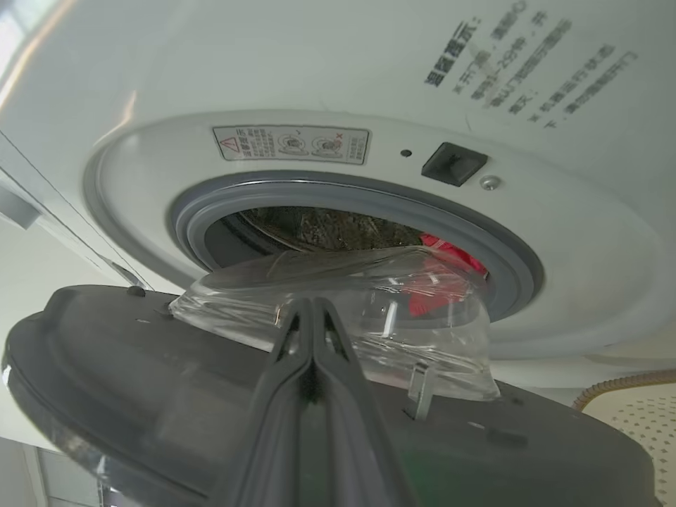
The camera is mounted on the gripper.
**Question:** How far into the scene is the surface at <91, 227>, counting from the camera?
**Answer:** Somewhere near 296mm.

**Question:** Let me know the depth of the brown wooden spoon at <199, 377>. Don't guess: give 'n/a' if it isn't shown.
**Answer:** n/a

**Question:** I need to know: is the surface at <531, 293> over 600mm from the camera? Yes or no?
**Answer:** no

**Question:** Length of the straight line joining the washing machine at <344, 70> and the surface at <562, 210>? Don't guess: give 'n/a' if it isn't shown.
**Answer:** Estimated: 138mm.

